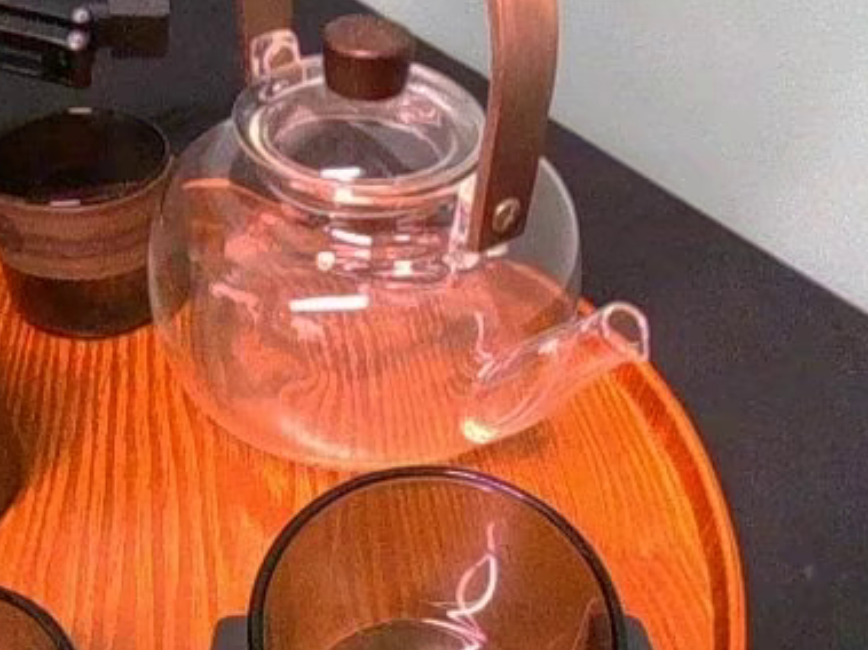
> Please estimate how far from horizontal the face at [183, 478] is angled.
0 degrees
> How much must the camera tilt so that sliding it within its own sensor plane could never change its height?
51 degrees
